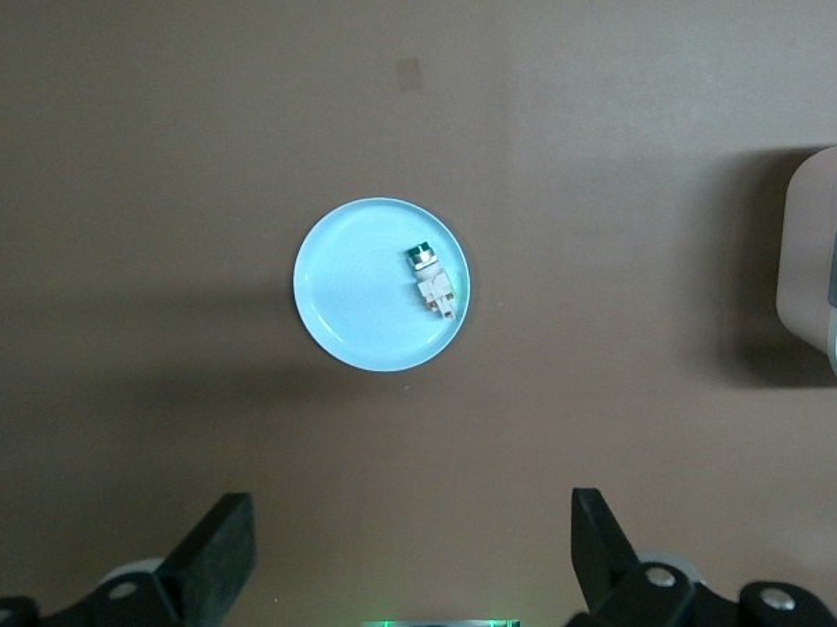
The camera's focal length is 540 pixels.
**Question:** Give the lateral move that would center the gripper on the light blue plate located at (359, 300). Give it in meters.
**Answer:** Left: 0.087 m

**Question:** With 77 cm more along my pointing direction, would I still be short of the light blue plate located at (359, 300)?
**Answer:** No

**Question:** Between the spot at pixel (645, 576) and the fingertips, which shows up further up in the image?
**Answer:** The fingertips

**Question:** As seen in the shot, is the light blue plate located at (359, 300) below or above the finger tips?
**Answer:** Above

